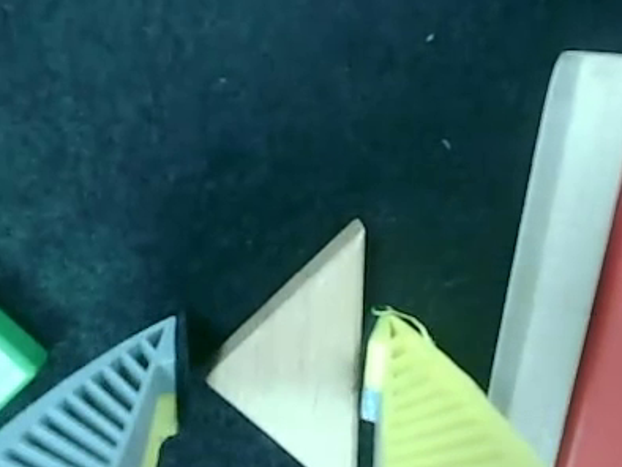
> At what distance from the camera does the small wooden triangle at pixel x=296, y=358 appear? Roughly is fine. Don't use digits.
twelve centimetres
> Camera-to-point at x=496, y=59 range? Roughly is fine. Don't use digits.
eleven centimetres
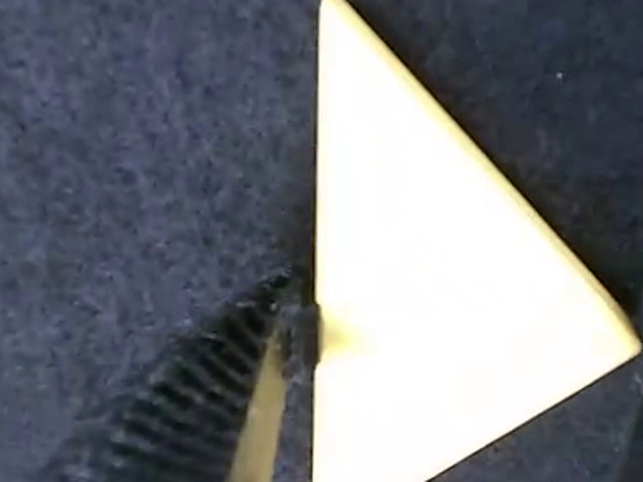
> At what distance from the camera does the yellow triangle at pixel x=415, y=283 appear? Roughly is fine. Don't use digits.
eleven centimetres
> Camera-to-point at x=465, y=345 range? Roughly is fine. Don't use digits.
twelve centimetres
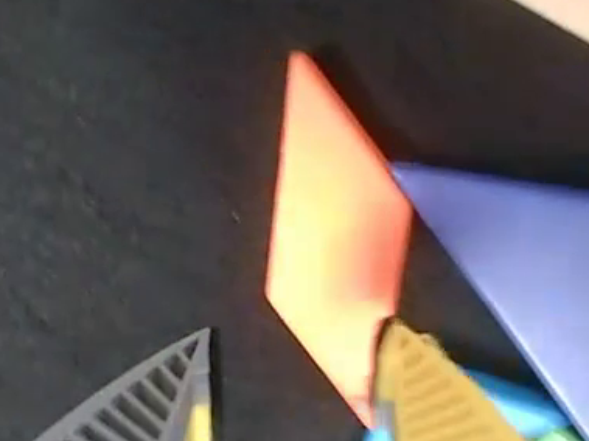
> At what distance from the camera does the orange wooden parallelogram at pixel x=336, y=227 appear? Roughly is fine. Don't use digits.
fourteen centimetres
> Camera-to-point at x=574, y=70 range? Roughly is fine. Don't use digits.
twelve centimetres
